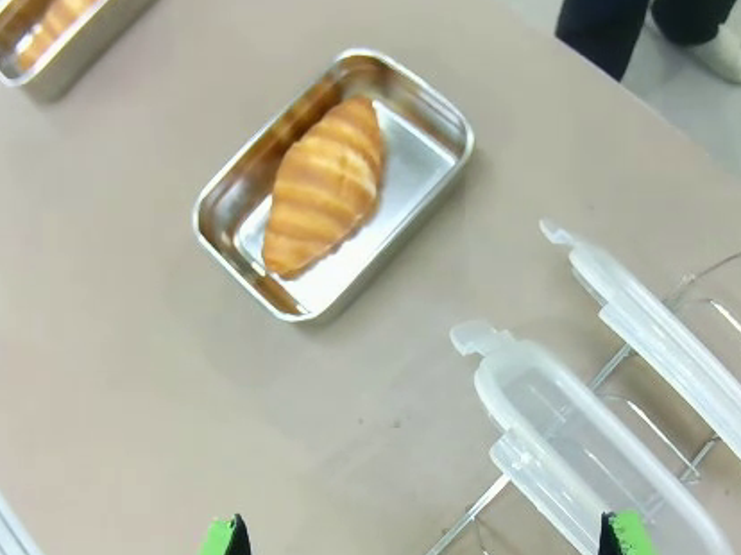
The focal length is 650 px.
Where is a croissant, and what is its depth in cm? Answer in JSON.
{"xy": [330, 178], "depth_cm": 43.9}
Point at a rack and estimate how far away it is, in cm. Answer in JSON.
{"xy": [691, 294], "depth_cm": 42.4}
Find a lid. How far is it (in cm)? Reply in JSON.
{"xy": [632, 312], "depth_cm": 28.0}
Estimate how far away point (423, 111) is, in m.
0.457
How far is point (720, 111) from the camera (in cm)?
131.7
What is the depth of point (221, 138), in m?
0.508
